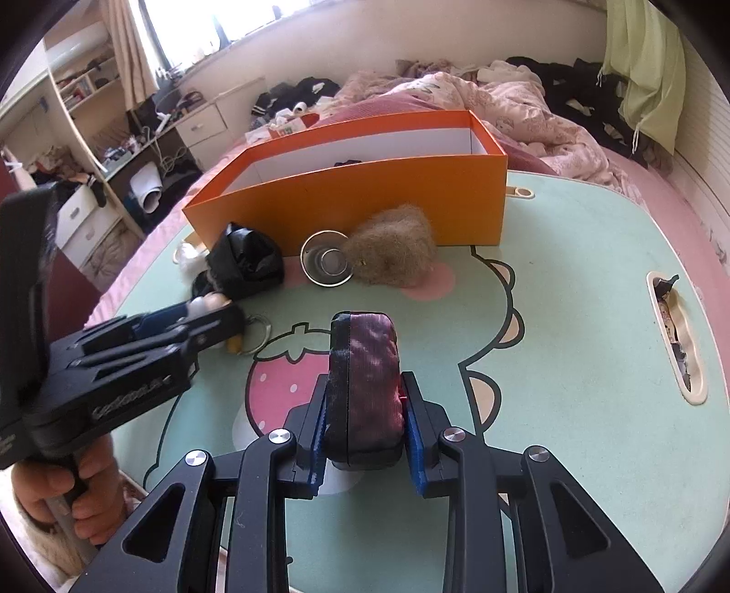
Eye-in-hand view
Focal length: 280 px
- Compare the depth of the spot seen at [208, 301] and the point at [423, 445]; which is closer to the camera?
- the point at [423, 445]
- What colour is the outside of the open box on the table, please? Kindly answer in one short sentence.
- The outside of the box is orange.
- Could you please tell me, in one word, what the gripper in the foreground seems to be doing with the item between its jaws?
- Holding
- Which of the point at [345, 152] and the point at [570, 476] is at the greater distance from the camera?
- the point at [345, 152]
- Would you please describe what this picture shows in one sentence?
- A black gripper holds a dark, shiny object above a pale green table with a strawberry design, where an open box, a fuzzy brown item, a small metal cup and a black bundle sit, while a second gripper is held by a hand on the left and a messy bed lies behind.
